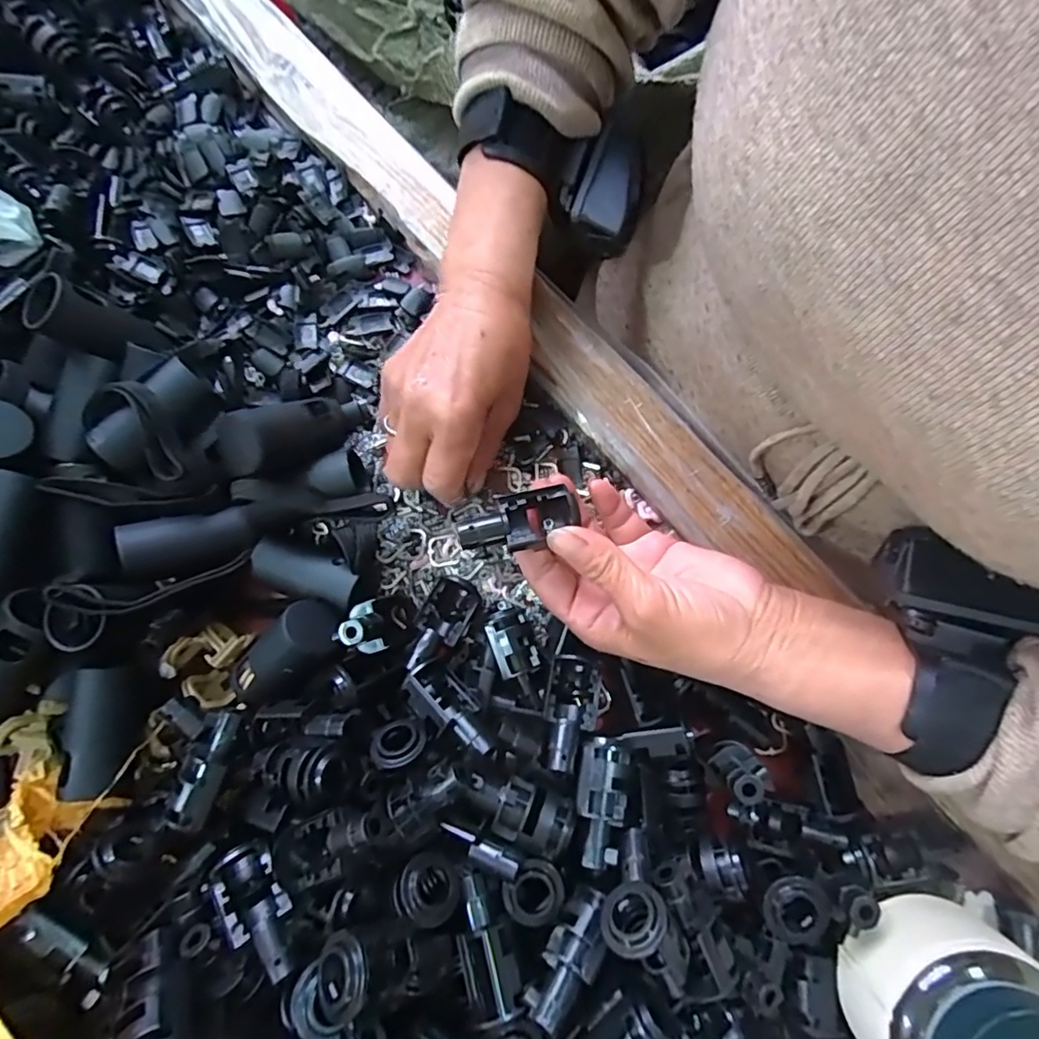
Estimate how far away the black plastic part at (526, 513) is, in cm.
26.0
